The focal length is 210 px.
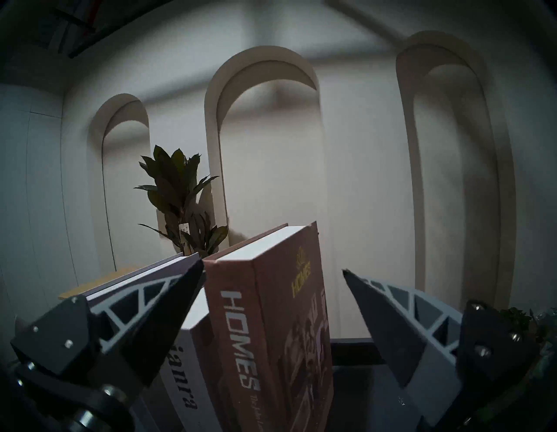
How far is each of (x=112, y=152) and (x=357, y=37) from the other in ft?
7.402

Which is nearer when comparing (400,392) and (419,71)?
(400,392)

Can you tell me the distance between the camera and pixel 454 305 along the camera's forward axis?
4.452 feet

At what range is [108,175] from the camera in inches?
73.15

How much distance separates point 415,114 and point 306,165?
846 millimetres

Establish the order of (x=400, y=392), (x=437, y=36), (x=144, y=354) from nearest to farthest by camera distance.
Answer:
(x=144, y=354) → (x=400, y=392) → (x=437, y=36)

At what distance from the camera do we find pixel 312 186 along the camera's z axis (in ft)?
4.929

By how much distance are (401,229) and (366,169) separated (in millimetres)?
429

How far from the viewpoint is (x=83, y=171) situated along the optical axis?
1692mm

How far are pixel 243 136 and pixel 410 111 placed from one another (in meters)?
1.215

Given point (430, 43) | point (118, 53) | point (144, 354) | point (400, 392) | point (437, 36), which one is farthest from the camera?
point (118, 53)

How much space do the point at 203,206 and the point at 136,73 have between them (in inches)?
50.80

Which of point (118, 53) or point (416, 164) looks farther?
point (118, 53)

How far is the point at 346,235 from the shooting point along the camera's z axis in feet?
4.307

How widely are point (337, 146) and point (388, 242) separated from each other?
0.671 m

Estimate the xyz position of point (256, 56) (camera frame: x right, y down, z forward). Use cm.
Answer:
(-13.5, -115.4, 141.8)

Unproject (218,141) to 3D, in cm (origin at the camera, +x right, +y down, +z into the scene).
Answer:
(-43.9, -57.1, 161.7)

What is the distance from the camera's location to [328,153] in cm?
129.5

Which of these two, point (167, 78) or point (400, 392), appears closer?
point (400, 392)

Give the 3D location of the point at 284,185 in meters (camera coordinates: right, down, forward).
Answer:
(0.063, -0.218, 1.547)

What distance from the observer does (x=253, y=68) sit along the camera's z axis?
1.519m

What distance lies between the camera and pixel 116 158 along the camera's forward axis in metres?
1.824

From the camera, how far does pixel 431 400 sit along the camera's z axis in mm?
53
